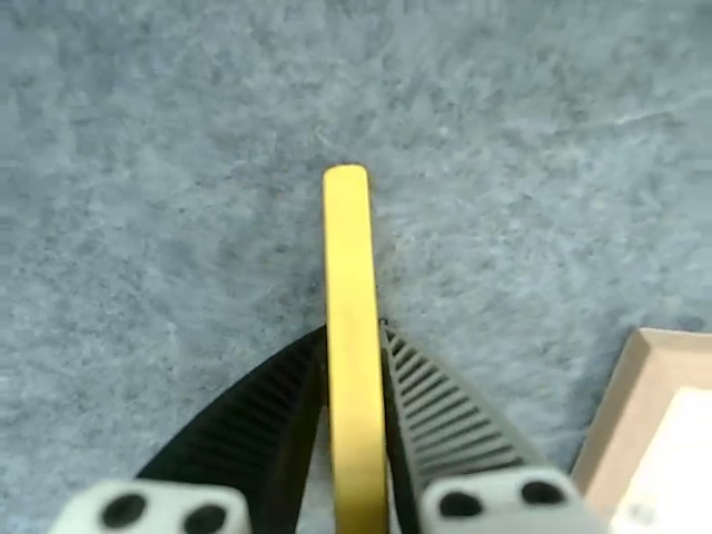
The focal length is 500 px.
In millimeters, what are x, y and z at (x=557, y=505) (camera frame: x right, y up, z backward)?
(29, -34, -73)

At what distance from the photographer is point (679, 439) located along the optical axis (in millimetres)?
123

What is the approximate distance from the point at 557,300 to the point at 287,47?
73 millimetres

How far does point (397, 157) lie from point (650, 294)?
0.062m

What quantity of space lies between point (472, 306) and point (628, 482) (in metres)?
0.060

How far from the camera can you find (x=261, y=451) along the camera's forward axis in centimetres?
8.8

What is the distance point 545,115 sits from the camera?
8.9 centimetres

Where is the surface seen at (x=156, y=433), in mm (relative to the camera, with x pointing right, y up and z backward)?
(-50, -41, -127)

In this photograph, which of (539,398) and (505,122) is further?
(539,398)

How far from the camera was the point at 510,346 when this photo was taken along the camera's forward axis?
11.3 centimetres

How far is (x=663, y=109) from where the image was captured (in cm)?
8.8

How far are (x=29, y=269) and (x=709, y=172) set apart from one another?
13.5cm

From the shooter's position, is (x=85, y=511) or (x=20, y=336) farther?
(x=20, y=336)

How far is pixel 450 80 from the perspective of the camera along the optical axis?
0.086m

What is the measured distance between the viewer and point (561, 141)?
9.1 cm

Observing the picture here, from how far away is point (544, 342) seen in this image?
0.367ft

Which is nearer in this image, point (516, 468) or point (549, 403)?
point (516, 468)

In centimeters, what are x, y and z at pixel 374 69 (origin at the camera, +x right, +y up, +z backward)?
(0.3, 3.4, -8.6)

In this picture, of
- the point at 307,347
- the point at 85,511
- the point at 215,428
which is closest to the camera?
the point at 85,511

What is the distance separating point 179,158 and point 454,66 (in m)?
0.052

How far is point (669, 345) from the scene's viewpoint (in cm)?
10.6

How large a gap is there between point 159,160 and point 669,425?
0.128 m

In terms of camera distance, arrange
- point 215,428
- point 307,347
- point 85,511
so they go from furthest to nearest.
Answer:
point 307,347 > point 215,428 > point 85,511
